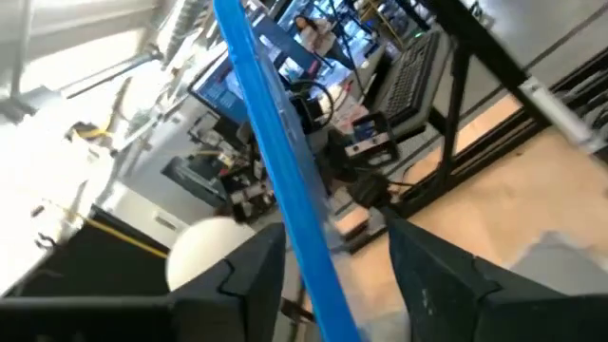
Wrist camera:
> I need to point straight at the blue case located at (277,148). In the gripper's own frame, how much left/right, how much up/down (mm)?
left: 20 mm / up: 27 mm
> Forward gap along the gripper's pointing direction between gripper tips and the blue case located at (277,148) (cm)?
0.7 cm
